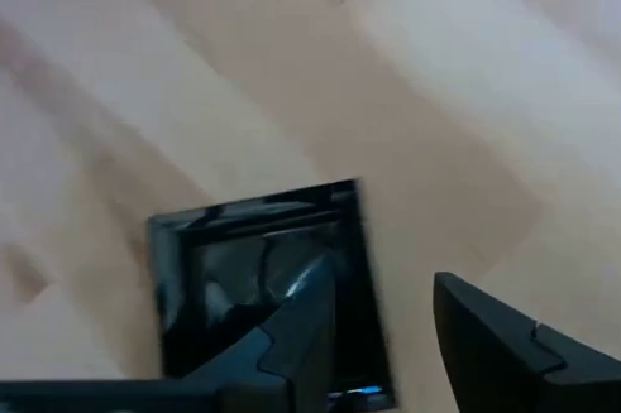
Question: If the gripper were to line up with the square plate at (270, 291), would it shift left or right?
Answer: left

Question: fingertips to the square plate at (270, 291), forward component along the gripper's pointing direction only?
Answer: 1.1 cm

